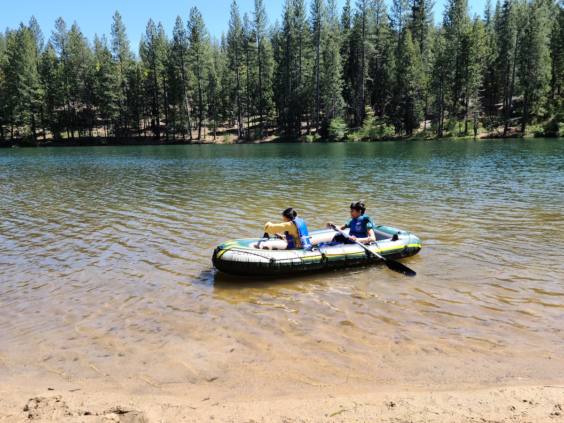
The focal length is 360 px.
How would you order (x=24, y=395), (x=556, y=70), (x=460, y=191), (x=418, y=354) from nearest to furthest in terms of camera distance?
(x=24, y=395)
(x=418, y=354)
(x=460, y=191)
(x=556, y=70)

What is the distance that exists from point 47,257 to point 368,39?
54.8 meters

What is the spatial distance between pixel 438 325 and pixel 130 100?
65762 mm

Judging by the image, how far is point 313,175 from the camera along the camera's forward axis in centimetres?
1928

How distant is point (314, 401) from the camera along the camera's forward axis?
3.16 meters

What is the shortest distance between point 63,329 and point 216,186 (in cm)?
1226

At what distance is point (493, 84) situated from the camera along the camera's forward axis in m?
52.6

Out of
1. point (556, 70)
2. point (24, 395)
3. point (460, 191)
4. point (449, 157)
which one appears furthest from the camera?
point (556, 70)

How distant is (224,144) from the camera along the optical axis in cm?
5519

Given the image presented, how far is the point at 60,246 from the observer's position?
8328 millimetres

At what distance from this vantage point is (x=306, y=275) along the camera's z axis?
6781mm

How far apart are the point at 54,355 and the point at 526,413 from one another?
4.63m

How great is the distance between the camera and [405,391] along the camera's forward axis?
10.8 feet

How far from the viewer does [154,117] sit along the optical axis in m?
62.7

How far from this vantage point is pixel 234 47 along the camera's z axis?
2328 inches

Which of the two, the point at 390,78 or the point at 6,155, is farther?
the point at 390,78

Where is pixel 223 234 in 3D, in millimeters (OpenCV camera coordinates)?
(-1459, 580, 9055)

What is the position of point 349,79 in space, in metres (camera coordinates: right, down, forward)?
(10.49, -20.43, 56.06)

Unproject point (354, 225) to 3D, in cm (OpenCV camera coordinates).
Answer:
(154, 30, 771)

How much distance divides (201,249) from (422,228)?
18.4ft

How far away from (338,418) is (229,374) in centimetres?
125

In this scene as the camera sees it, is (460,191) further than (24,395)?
Yes
